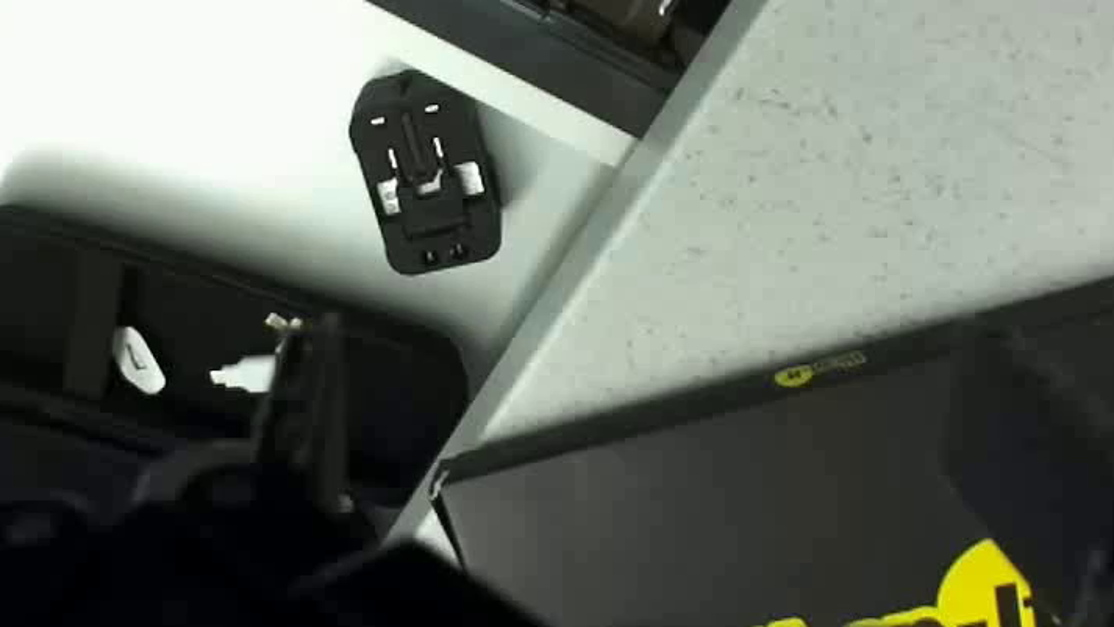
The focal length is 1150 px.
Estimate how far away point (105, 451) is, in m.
0.53
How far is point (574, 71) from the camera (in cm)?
42.6
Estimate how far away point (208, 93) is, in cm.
48.4
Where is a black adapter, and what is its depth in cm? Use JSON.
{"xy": [427, 175], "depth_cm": 47.0}
